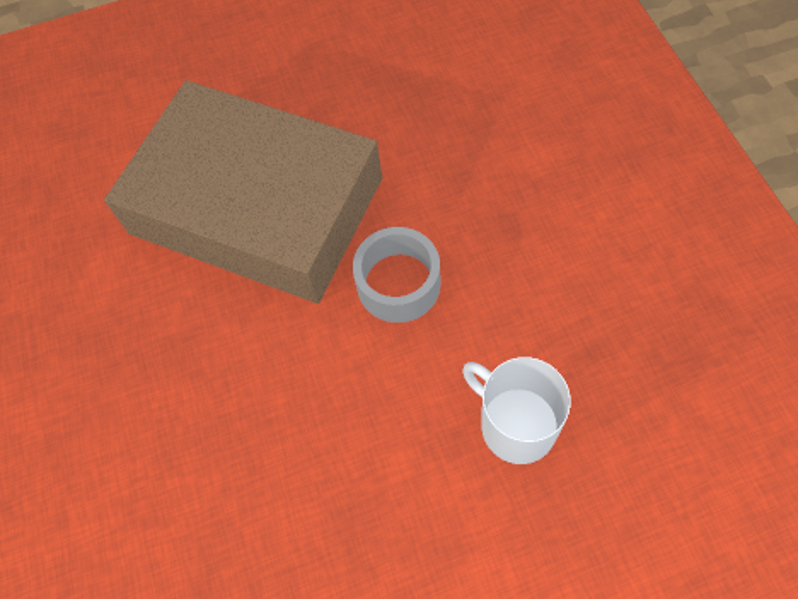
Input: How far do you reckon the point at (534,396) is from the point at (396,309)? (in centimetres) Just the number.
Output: 17.2
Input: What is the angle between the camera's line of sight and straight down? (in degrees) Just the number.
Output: 25
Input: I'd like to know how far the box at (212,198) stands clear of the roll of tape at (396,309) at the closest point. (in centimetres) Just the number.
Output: 2.7
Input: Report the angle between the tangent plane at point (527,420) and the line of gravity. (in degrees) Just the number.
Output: 90
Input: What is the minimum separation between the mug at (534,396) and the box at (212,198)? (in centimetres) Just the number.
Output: 18.7
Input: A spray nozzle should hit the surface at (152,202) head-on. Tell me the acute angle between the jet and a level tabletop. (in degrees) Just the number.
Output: 90
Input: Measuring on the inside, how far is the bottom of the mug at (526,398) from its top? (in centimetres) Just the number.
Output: 9.0
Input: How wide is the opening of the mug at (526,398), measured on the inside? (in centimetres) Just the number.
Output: 7.9
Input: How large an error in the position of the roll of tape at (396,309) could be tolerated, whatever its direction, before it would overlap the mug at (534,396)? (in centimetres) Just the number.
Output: 9.1
